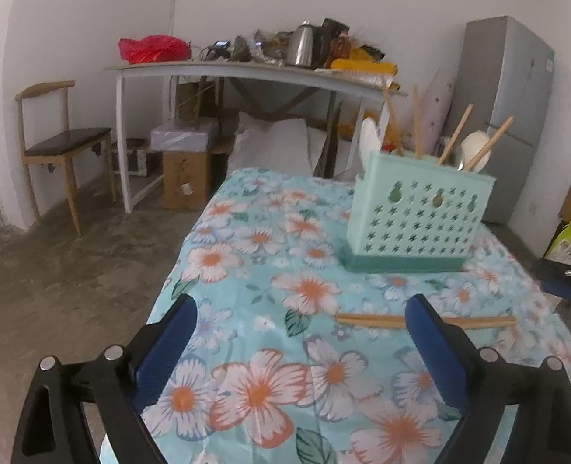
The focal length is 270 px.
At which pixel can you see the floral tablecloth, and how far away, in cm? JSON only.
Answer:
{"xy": [263, 368], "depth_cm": 17.9}

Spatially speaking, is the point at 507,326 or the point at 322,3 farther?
the point at 322,3

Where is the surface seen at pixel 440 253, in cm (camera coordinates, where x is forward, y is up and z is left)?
(30.9, -2.9, -20.1)

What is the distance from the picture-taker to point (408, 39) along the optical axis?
5.102ft

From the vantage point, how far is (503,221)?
171.2cm

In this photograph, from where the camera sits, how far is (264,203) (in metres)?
0.401

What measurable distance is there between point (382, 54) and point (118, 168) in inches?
78.03

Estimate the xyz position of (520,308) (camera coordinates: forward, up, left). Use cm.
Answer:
(25.7, -11.1, -32.5)

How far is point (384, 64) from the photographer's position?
2.512 ft

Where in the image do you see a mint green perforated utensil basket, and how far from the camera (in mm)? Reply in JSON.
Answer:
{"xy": [417, 215], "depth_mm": 283}

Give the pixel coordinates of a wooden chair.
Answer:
[61, 141]

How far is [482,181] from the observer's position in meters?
0.261

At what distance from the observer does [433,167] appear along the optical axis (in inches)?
9.94

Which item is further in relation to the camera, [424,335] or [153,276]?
[153,276]

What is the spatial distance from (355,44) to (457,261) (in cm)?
182.5

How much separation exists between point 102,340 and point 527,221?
8.807ft

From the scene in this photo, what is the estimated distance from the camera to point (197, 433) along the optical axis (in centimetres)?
12.8

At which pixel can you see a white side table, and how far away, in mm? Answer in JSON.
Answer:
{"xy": [254, 74], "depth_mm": 816}

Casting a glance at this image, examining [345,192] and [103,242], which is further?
[103,242]

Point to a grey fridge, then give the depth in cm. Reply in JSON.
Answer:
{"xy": [512, 106], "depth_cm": 120.5}

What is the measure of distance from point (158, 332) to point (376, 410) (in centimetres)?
15.7

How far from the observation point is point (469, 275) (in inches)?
11.93
